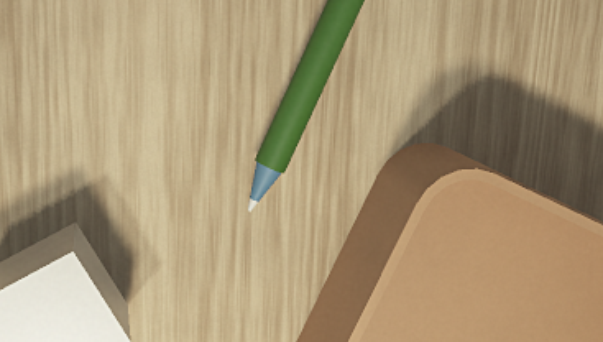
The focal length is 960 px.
camera range to the block located at (51,308)	328 millimetres
camera range to the marker located at (336,22)	354 millimetres
depth at the surface at (413,286)	392 millimetres
the surface at (9,74) depth estimate	348 millimetres
measured depth of the surface at (276,165)	360 millimetres
estimated 3D distance, the block located at (51,308) to the marker located at (336,22)	143 millimetres
the surface at (455,328) depth from viewpoint	400 millimetres
dist the surface at (344,313) to the surface at (276,165)	61 millimetres
